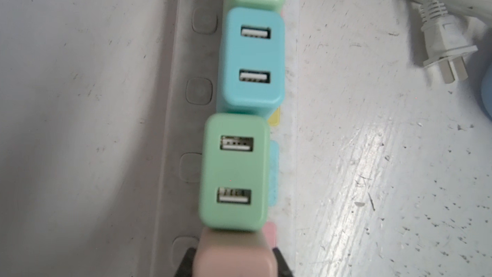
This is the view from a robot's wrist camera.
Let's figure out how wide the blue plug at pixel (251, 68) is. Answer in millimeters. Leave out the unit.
26
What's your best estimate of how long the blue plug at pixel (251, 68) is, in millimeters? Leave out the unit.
41
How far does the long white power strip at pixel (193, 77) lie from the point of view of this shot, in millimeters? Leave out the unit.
138
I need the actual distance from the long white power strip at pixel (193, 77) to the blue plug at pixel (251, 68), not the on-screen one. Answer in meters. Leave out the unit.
0.054
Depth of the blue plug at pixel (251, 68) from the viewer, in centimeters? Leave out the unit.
9.3
